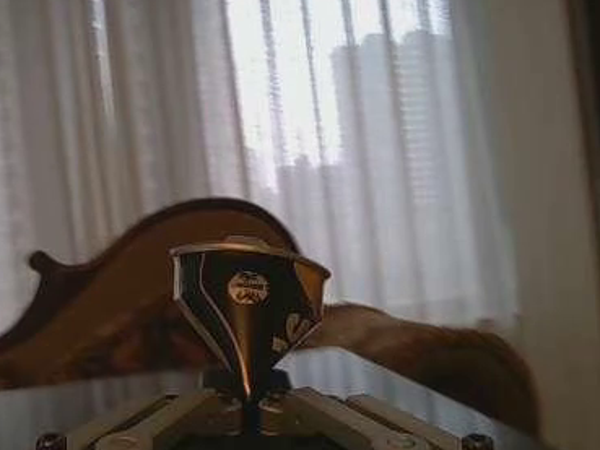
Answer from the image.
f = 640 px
From the viewpoint of this photo, point <511, 150> is 7 feet away.
The estimated distance from point <490, 319> to point <5, 117> is 7 feet.
Point <365, 259> appears at a camera distance of 9 feet.
The depth of point <5, 117> minus the depth of point <599, 337> comes out to 1 foot.
